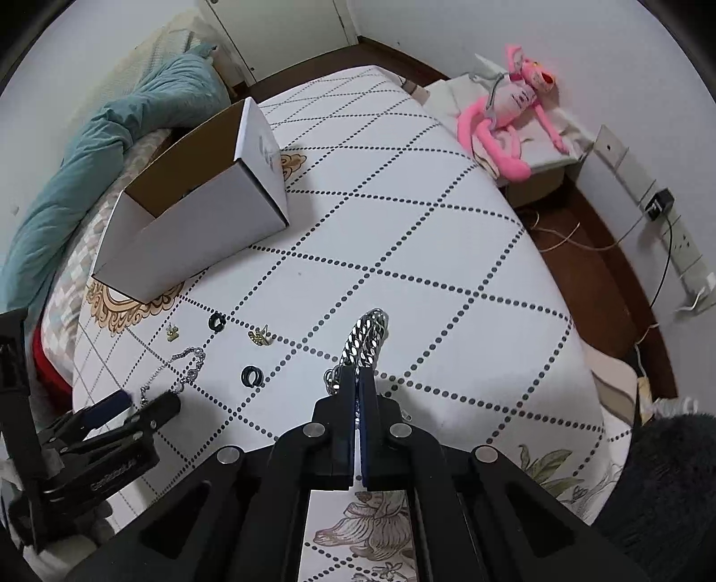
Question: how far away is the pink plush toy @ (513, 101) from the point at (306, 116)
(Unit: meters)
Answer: My estimate is 0.536 m.

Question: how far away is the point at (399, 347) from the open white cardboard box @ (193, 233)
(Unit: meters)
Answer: My estimate is 0.161 m.

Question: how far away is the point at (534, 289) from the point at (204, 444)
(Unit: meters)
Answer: My estimate is 0.232 m.

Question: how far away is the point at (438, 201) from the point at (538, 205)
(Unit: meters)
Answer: My estimate is 0.654 m.

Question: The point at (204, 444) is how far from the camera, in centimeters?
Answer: 15.3 cm from the camera.

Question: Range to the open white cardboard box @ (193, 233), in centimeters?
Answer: It's 17.0 cm away.

